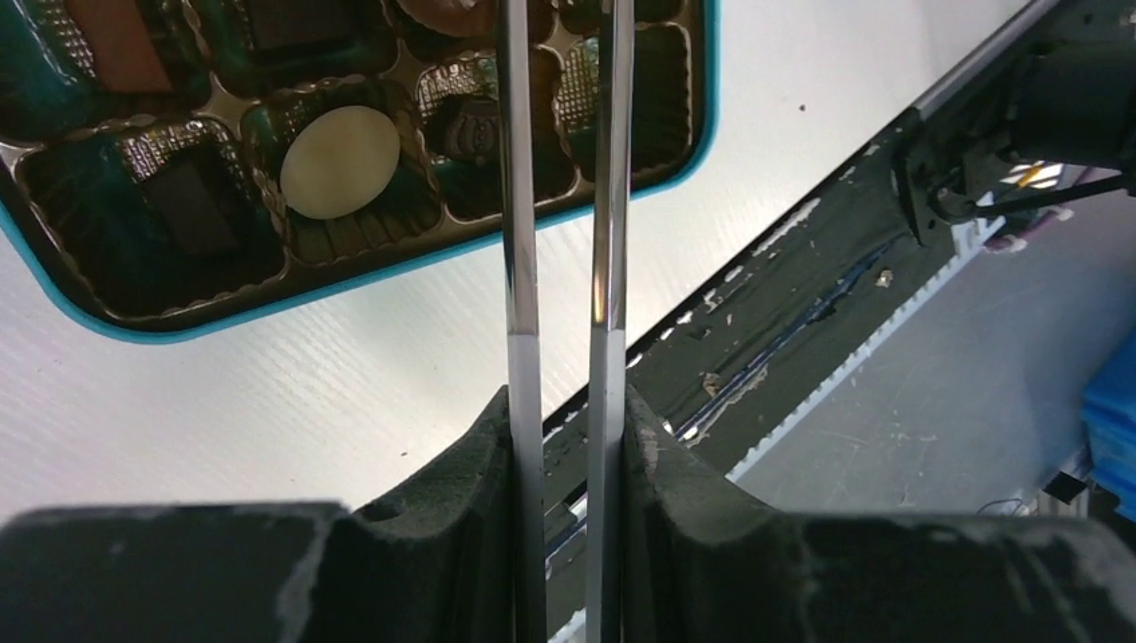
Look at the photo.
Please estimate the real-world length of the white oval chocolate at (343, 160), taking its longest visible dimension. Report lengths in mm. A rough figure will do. 35
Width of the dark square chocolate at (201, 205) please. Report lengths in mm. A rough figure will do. 20
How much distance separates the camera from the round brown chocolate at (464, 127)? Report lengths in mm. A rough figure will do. 162
